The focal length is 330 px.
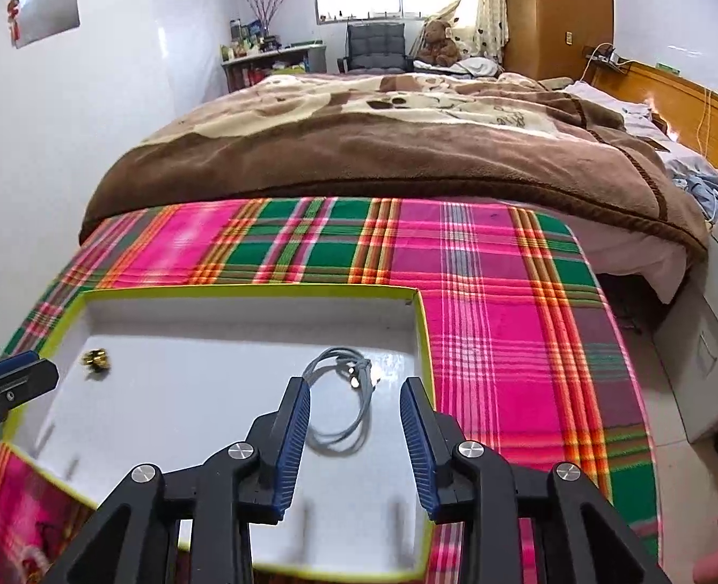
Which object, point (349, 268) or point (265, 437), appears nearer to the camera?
point (265, 437)

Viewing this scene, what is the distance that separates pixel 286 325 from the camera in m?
0.211

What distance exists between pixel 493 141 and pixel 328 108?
47.0 cm

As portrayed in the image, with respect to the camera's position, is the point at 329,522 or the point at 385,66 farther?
the point at 385,66

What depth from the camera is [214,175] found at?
2.056ft

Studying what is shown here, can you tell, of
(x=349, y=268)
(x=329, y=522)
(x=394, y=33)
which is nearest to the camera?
(x=329, y=522)

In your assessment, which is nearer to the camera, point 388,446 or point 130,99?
point 388,446

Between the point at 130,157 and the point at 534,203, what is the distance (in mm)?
986

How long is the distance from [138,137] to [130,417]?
1.905 metres

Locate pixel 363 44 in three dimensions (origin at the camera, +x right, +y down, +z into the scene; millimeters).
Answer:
(47, -1970, 2084)

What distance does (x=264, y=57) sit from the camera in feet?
6.861

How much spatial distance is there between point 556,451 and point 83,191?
1.813 meters

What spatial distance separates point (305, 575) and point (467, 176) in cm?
61.5

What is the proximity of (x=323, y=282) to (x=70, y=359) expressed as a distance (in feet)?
0.760

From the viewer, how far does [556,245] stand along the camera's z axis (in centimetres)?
26.9

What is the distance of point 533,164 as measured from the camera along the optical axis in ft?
1.871

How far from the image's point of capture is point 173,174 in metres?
0.635

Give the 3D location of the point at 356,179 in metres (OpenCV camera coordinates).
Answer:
(-0.005, -0.213, 0.601)

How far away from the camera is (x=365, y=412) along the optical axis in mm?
168

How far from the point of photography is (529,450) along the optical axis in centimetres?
14.5

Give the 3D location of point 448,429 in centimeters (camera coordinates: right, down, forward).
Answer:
(2.6, 4.0, 8.8)

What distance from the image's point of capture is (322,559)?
11.3 cm

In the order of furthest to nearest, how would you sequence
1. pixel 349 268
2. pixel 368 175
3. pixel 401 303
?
pixel 368 175 → pixel 349 268 → pixel 401 303
